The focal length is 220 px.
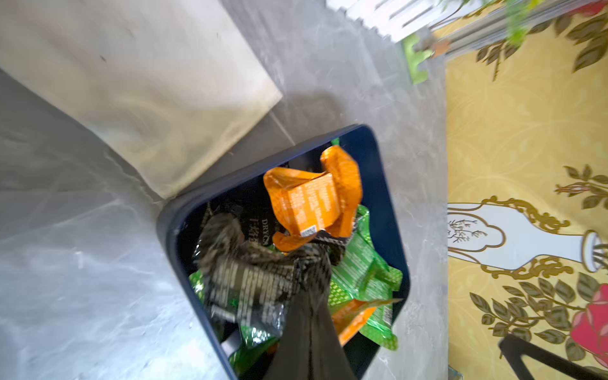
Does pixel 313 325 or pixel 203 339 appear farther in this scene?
pixel 203 339

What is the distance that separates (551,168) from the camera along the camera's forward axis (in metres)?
0.401

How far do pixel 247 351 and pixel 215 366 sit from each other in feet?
0.116

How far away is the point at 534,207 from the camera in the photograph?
41.8cm

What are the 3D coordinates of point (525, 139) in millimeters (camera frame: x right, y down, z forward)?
(447, -97, 428)

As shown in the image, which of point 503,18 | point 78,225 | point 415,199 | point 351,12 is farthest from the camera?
point 503,18

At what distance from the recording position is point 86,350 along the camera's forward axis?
124 millimetres

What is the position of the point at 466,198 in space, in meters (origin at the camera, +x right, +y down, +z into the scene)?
(0.382, 0.018, 0.502)

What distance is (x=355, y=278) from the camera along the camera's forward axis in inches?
7.72

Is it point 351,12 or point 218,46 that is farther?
point 351,12

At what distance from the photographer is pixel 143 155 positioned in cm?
13.3

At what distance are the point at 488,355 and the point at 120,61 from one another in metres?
0.735

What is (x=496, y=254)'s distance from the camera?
1.518 feet

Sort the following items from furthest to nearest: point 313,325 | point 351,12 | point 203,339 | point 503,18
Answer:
point 503,18, point 351,12, point 203,339, point 313,325

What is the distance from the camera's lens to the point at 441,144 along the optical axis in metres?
0.455

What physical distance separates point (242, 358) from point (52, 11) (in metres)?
0.218

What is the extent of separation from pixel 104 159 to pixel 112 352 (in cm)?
10.8

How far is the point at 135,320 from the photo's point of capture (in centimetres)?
13.7

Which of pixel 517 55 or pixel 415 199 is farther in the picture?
pixel 517 55

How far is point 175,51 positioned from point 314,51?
0.475 ft

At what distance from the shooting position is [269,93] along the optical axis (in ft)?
0.620

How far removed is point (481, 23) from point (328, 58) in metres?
0.457

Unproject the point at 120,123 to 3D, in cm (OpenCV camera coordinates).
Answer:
(-10.8, -3.7, 12.6)
